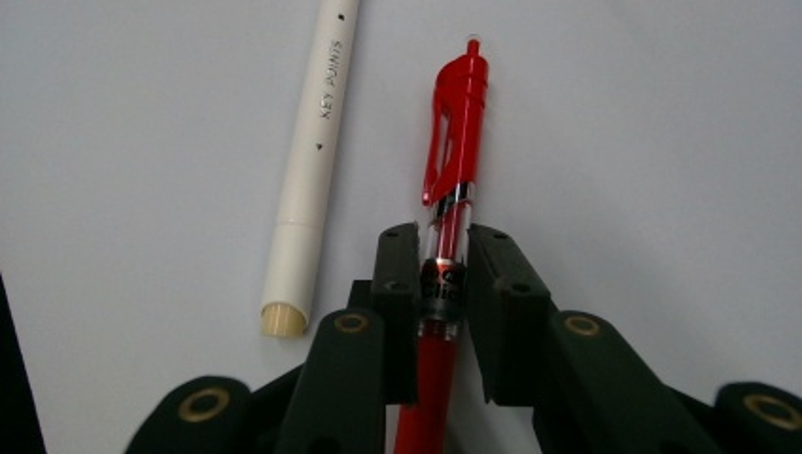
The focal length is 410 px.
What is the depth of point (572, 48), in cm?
14.0
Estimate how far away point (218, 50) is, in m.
0.140
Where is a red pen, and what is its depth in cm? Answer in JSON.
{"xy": [458, 114], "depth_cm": 12.0}
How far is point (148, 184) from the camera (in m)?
0.123
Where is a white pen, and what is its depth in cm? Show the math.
Location: (313, 152)
Edge pixels: (289, 164), (332, 171)
Apparent span = sqrt((332 - 289)**2 + (171 - 164)**2) = 44 px
Actual span ~ 1.2 cm
Depth = focal length * actual span / apparent span = 410 * 1.2 / 44 = 11.2 cm
